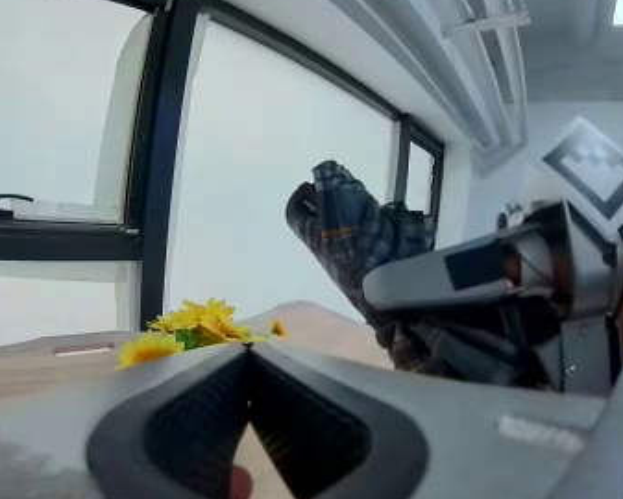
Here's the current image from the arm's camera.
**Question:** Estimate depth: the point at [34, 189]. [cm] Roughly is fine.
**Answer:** 50 centimetres

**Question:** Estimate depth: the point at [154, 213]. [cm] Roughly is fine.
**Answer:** 70 centimetres

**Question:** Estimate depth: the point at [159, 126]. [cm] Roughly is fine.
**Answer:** 65 centimetres

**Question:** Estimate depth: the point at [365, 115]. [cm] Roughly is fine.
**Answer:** 157 centimetres

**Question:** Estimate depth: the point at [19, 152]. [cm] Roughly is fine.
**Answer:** 44 centimetres

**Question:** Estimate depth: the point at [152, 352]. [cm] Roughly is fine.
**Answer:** 28 centimetres

